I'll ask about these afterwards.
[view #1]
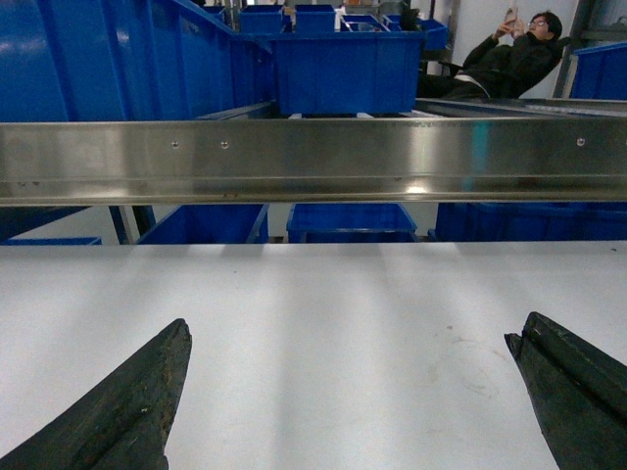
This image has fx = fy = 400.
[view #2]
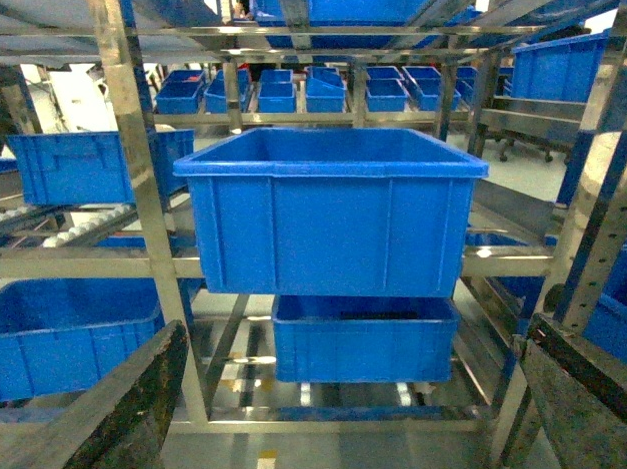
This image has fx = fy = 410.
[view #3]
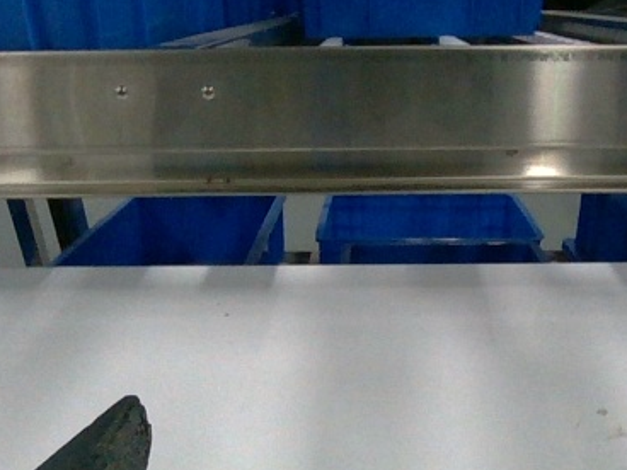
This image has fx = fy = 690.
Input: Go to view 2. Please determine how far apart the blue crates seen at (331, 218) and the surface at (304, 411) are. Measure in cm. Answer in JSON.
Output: {"answer_cm": 58.0}
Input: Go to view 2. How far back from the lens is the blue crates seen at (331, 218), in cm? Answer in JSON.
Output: {"answer_cm": 46.6}
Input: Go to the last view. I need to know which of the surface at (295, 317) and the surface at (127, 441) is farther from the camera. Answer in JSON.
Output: {"answer": "surface at (295, 317)"}
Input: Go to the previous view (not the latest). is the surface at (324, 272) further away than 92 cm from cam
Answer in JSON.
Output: {"answer": false}
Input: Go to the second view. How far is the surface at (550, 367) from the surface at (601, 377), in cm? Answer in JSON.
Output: {"answer_cm": 1.5}
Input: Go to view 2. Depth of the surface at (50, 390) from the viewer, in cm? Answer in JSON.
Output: {"answer_cm": 91.0}
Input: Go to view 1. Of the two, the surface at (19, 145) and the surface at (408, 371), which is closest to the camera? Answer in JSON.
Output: {"answer": "surface at (408, 371)"}
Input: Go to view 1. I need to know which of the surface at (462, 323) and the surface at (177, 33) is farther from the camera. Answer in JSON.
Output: {"answer": "surface at (177, 33)"}
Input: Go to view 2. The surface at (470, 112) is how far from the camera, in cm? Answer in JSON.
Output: {"answer_cm": 120.9}
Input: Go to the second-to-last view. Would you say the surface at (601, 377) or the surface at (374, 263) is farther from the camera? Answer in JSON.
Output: {"answer": "surface at (374, 263)"}
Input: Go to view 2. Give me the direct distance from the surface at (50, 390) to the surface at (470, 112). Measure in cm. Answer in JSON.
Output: {"answer_cm": 130.9}
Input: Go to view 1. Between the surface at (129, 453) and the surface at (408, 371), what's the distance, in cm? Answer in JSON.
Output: {"answer_cm": 32.2}
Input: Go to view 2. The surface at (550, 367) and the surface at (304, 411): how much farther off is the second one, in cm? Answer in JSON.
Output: {"answer_cm": 78.8}
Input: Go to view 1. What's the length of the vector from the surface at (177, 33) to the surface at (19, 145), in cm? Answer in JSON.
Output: {"answer_cm": 23.7}
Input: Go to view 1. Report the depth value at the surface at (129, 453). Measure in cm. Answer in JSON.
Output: {"answer_cm": 7.3}
